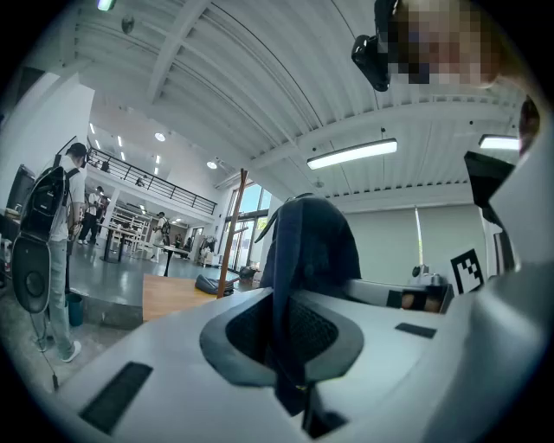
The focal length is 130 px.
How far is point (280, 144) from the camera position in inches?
75.12

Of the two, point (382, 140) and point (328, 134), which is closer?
point (382, 140)

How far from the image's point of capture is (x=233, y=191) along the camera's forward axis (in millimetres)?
6920

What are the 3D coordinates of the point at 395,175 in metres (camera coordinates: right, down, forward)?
(2.272, -0.942, 1.947)

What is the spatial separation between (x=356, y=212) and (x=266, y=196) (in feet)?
11.529

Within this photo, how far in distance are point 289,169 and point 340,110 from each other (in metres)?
1.411

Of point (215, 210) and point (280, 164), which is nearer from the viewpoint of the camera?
point (280, 164)

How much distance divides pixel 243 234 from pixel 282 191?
3.217 m

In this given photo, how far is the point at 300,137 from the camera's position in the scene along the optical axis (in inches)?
65.77

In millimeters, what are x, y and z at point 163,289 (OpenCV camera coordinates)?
(-998, 574, 851)

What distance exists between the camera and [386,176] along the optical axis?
6.704 ft

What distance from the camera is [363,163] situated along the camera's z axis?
193.0 cm

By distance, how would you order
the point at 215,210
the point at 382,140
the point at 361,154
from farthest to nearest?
the point at 215,210 → the point at 361,154 → the point at 382,140

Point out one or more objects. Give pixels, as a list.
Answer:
- fabric (299, 252)

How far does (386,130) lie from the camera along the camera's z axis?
1.207 m

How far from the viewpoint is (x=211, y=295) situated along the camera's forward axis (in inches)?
43.60

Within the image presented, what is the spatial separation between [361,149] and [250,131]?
61.60 inches

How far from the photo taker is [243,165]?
89.02 inches
